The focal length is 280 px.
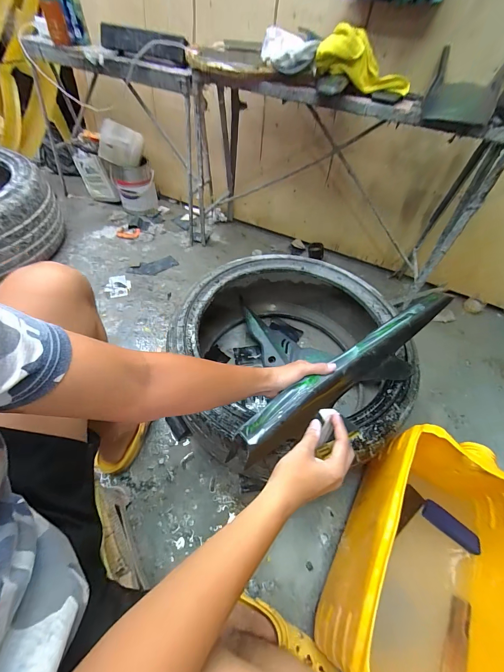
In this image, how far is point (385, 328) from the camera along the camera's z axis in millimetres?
566

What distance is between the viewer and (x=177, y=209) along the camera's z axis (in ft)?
4.49

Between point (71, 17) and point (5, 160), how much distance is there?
0.50 m

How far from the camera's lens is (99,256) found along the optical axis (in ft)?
3.59

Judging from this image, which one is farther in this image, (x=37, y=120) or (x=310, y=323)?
(x=37, y=120)

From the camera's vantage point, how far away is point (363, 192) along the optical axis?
1043 millimetres

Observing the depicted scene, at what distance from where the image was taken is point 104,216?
1.26m

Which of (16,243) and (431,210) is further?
(431,210)

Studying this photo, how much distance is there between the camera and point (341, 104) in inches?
26.78

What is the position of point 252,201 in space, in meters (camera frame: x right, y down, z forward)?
(0.003, -0.591, 1.235)

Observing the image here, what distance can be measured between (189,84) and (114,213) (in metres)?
0.62

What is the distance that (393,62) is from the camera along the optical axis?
84.7 cm

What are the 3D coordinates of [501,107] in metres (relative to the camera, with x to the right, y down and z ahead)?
(0.593, -0.542, 0.667)

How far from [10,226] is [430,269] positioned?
1288 mm

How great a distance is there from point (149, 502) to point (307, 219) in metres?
1.17

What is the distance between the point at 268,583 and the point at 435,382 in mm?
713

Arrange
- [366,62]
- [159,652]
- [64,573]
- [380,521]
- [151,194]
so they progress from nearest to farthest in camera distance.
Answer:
[159,652]
[64,573]
[380,521]
[366,62]
[151,194]

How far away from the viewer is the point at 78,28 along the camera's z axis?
33.72 inches

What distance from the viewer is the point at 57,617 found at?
0.23 metres

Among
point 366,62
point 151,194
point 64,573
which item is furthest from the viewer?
point 151,194

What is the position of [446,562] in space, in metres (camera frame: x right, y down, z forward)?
(0.370, 0.432, 0.535)

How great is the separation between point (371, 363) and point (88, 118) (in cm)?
144.8

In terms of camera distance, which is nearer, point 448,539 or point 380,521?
point 380,521
